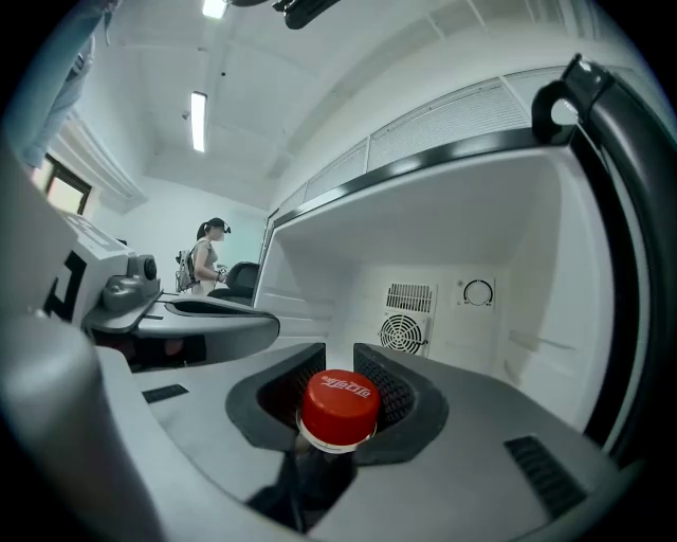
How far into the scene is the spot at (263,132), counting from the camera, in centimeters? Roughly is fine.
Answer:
Roughly 211 centimeters from the viewpoint.
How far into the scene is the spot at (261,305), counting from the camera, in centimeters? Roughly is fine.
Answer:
Roughly 27 centimeters from the viewpoint.
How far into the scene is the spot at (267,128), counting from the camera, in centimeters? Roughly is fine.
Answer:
Roughly 202 centimeters from the viewpoint.
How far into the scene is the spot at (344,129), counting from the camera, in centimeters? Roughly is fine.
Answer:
Roughly 148 centimeters from the viewpoint.
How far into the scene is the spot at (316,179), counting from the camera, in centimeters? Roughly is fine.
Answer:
Roughly 175 centimeters from the viewpoint.
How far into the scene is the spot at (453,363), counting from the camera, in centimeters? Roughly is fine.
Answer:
Roughly 20 centimeters from the viewpoint.
